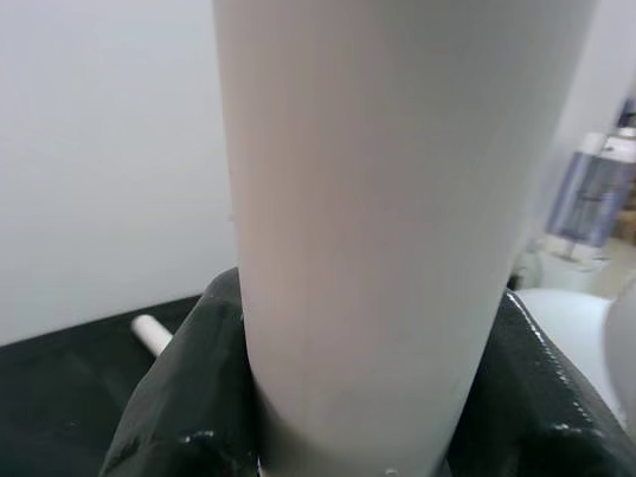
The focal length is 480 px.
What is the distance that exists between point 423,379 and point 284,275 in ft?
0.069

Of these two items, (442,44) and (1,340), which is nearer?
(442,44)

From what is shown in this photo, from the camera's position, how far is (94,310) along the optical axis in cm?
46.5

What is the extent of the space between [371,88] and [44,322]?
47.7 cm

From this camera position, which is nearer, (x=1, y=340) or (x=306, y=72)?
(x=306, y=72)

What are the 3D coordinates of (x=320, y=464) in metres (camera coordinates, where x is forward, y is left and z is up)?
(0.063, 0.000, -0.031)

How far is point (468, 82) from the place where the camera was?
49 mm

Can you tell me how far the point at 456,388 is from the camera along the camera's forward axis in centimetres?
6.1

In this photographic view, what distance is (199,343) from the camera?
2.42 inches

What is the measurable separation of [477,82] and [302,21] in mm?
19

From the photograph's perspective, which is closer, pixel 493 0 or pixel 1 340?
pixel 493 0

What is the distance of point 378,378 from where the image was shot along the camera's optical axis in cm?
5.5

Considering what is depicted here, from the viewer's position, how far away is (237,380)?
60mm

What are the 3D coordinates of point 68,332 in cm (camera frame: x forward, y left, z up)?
(46.8, 25.6, -9.6)

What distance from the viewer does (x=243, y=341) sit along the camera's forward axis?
65mm

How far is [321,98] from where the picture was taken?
52mm

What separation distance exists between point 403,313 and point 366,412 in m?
0.014

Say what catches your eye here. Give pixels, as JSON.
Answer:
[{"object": "leg", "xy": [381, 238]}]
